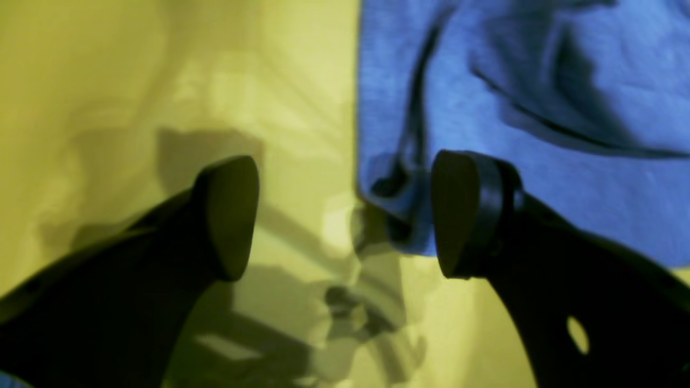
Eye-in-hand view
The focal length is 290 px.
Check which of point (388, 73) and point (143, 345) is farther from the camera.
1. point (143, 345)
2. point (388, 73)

2

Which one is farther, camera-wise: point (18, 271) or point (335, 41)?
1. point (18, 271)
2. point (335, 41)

2

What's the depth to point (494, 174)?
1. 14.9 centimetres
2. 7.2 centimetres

2

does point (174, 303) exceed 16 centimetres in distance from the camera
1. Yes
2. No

2

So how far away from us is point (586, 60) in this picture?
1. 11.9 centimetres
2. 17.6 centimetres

1

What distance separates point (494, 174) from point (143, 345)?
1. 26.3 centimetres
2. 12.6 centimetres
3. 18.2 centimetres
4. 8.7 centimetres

4

